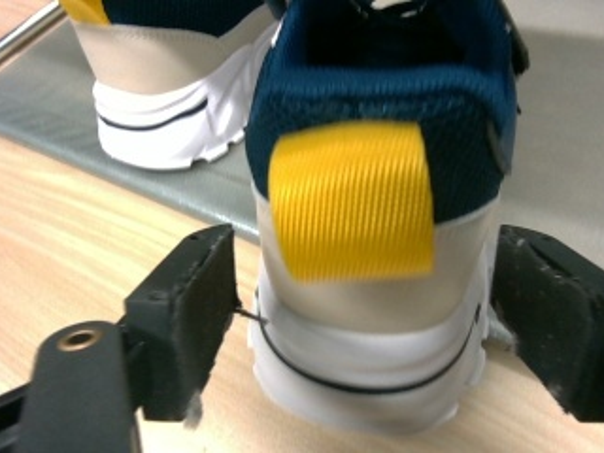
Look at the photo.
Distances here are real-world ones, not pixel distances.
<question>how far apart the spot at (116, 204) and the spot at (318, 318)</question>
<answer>approximately 15.5 cm</answer>
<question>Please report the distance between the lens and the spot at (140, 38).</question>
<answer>approximately 17.7 cm</answer>
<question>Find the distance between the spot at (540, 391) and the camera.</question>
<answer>approximately 13.9 cm</answer>
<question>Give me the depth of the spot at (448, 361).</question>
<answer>approximately 12.1 cm</answer>
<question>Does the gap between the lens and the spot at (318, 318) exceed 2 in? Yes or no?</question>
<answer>yes</answer>
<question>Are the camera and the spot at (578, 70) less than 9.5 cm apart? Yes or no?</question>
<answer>no</answer>
